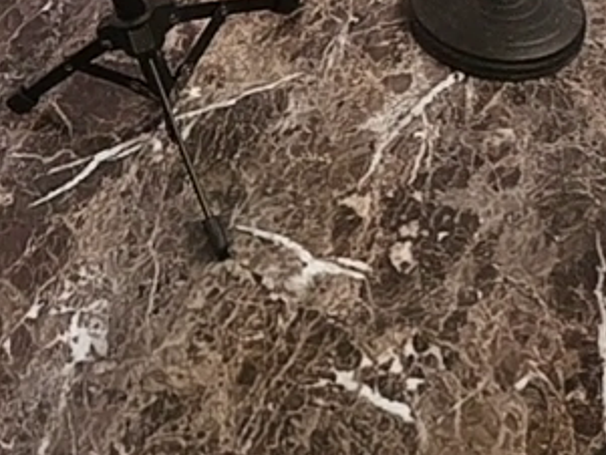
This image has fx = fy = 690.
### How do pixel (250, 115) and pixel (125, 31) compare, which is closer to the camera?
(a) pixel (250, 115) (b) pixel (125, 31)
b

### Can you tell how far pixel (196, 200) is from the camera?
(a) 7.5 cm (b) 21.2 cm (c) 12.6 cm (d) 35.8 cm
d

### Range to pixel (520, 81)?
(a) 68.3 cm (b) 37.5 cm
b

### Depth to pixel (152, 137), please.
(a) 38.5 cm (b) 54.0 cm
a

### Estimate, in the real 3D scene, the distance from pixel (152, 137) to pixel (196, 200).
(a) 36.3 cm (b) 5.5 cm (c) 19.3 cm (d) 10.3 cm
b

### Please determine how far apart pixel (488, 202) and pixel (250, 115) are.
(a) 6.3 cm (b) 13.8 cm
b

